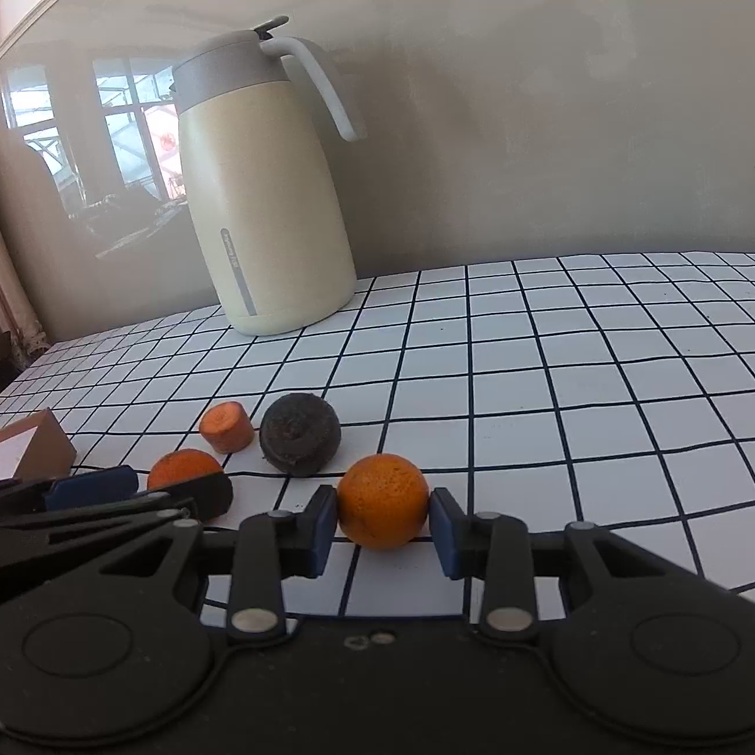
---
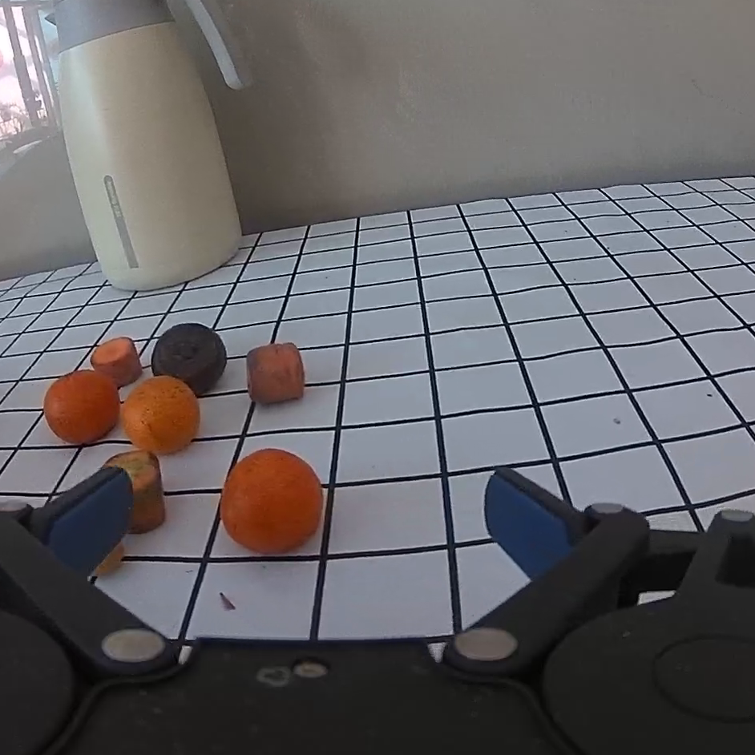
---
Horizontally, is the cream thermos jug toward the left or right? left
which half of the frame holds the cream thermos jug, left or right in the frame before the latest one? left
